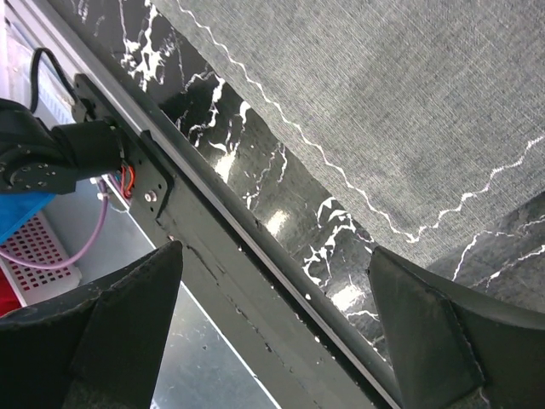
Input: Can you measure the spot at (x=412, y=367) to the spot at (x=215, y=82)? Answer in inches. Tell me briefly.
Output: Measured in 3D, the distance from the spot at (x=412, y=367) to the spot at (x=215, y=82) is 10.3in.
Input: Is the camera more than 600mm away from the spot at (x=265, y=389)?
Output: no
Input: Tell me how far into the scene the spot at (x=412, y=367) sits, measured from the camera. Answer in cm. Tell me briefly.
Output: Along the camera's viewing axis, the spot at (x=412, y=367) is 10.2cm out.
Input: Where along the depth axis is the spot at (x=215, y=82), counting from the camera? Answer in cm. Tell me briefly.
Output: Measured from the camera, the spot at (x=215, y=82) is 28.8cm away.
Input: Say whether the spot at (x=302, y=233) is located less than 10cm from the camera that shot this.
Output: no
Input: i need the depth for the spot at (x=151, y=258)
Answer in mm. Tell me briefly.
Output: From the viewpoint of this photo, the spot at (x=151, y=258) is 123mm away.
